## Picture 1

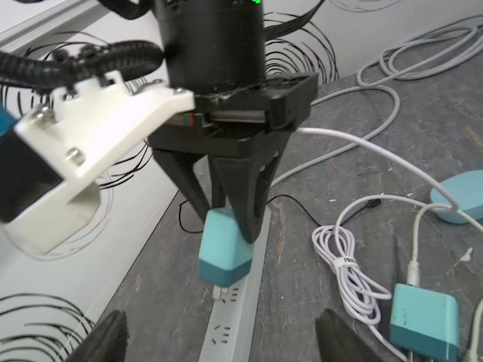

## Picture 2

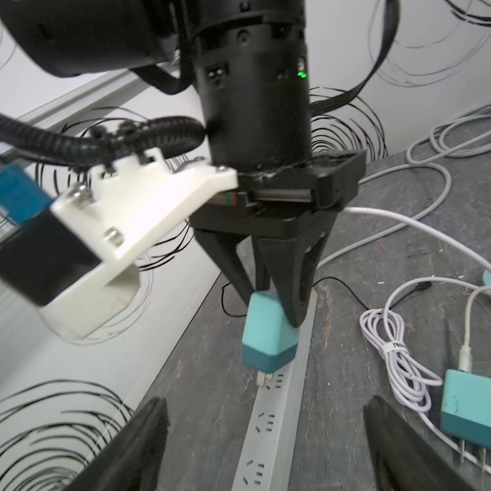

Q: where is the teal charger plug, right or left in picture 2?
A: Right.
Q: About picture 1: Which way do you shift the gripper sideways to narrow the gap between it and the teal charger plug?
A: Right.
